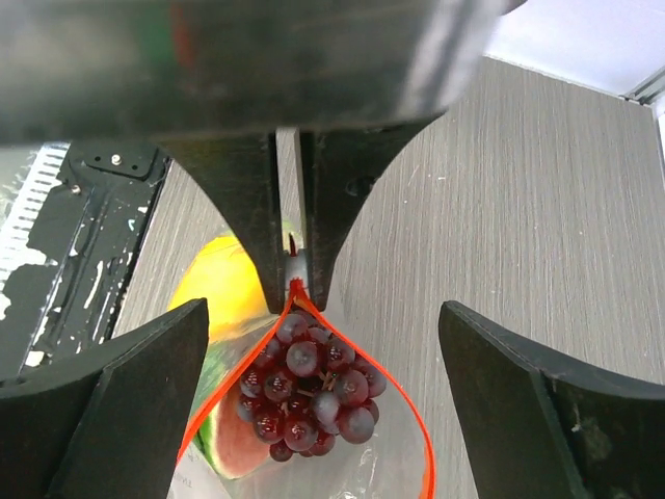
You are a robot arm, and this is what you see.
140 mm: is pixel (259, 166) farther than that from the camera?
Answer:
no
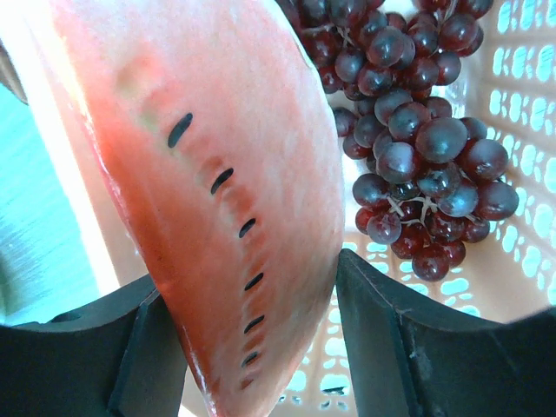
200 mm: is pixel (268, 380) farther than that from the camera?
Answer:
no
